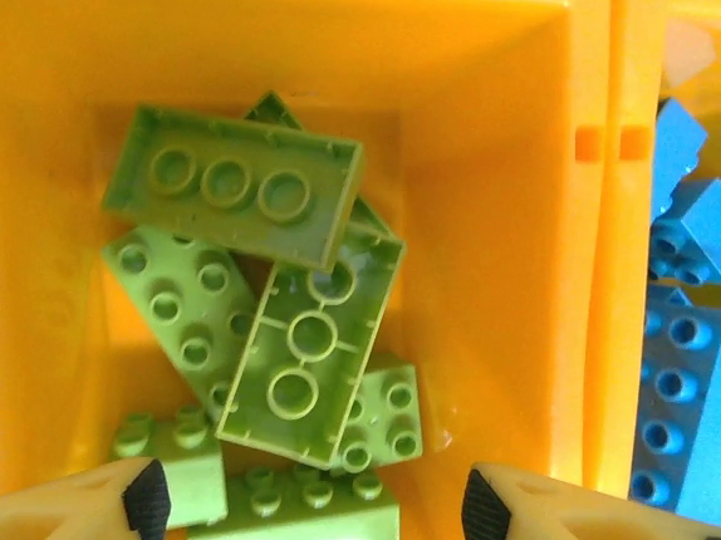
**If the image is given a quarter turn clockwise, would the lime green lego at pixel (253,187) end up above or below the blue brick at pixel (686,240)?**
Above

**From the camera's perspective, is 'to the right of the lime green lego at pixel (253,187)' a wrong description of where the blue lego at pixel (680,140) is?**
No

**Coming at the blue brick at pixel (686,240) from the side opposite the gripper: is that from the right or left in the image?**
Right

